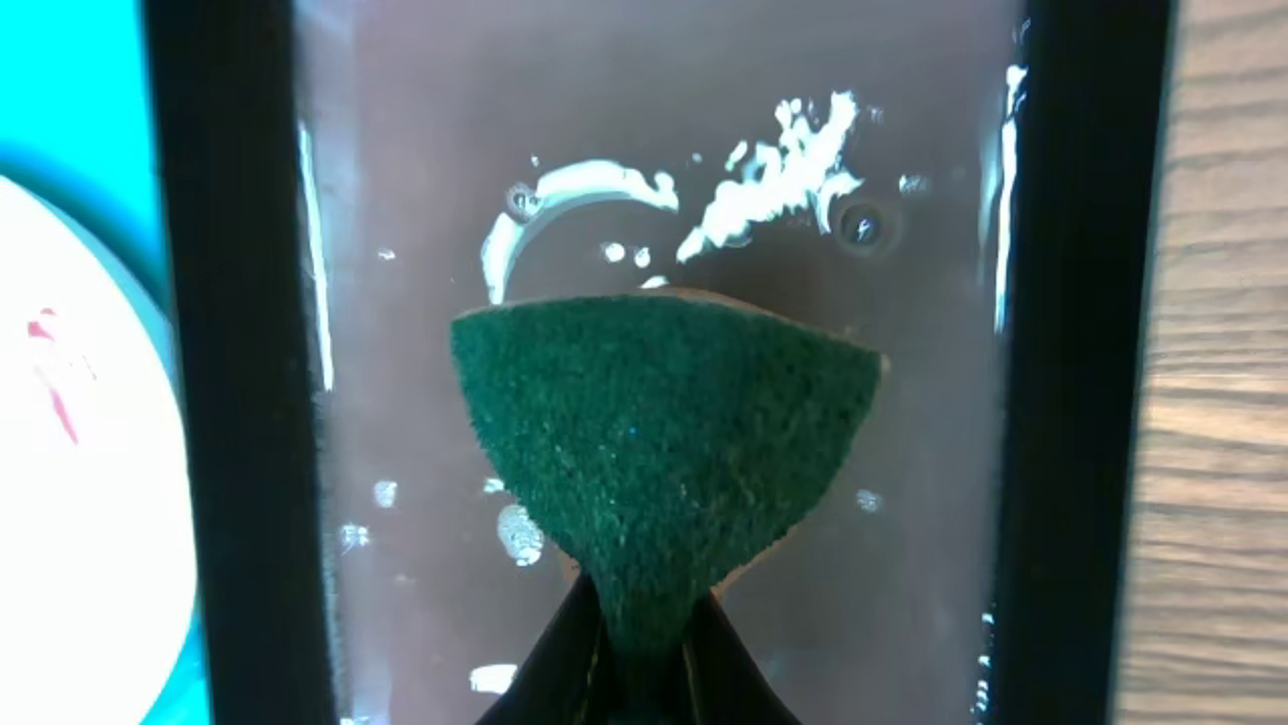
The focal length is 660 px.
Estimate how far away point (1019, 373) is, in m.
0.15
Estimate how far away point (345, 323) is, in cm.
17.0
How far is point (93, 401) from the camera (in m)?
0.18
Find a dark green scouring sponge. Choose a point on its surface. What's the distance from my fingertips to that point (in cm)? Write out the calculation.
Where the fingertips would meet: pixel (636, 600), depth ≈ 9.5 cm
Dark green scouring sponge: pixel (669, 409), depth ≈ 7.9 cm
Forward = object depth - fingertip depth = 7.9 - 9.5 = -1.6 cm
Right of the fingertips ≈ 0.4 cm
Down from the fingertips ≈ -2.9 cm
Total distance = √(forward² + right² + down²) = √((-1.6)² + 0.4² + (-2.9)²) = 3.3 cm
